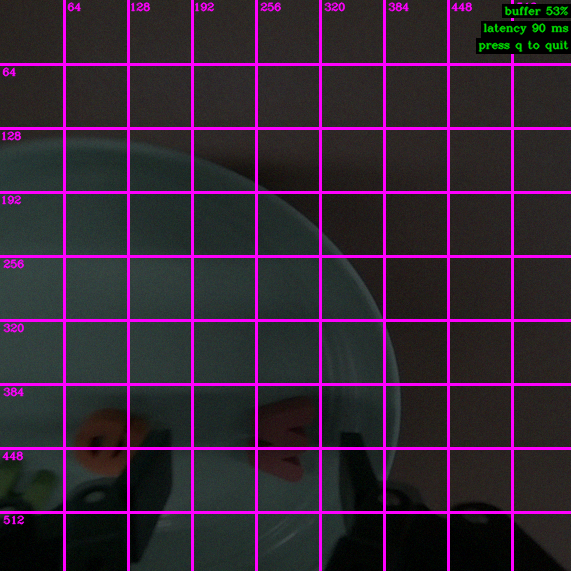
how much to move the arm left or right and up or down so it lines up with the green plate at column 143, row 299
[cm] Shift it 4.2 cm left and 5.5 cm up.
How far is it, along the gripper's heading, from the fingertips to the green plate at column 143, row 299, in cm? About 1.1 cm.
